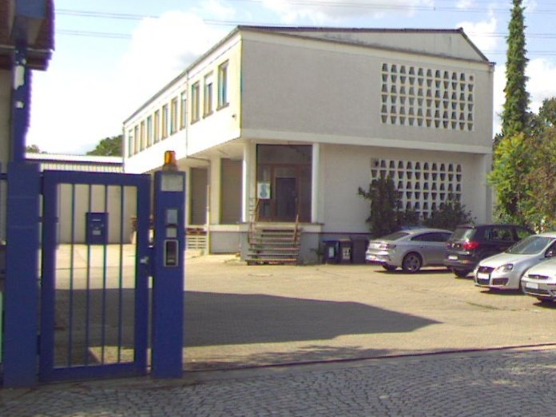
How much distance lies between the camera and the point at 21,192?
7674mm

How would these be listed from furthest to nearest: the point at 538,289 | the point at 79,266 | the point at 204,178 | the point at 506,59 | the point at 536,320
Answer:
the point at 204,178, the point at 506,59, the point at 538,289, the point at 536,320, the point at 79,266

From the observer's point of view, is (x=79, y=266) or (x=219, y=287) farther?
(x=219, y=287)

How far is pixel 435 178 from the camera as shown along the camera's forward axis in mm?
33942

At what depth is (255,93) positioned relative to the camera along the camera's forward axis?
30.5 metres

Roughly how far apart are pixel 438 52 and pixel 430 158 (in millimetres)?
4381

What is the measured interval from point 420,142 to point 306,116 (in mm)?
5144

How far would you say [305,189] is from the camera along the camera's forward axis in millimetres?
36335

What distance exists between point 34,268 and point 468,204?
1121 inches

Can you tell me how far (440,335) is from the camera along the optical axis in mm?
10625

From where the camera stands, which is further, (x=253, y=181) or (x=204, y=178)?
(x=204, y=178)

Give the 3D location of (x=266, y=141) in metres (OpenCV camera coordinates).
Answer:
(-0.40, -2.90, 36.38)

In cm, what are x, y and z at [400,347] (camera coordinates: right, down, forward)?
(146, 161, 937)

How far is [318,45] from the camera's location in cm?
3134

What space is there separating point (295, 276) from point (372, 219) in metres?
10.1

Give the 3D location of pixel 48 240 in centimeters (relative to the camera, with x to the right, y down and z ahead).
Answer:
(-208, 29, 800)

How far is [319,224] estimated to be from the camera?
3177cm

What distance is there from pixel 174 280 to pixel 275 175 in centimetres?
2961

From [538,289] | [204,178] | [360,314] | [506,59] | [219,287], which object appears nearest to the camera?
[360,314]

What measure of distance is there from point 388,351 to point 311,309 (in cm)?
554

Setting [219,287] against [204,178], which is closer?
[219,287]

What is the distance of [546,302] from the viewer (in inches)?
618

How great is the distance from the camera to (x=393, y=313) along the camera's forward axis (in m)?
14.1
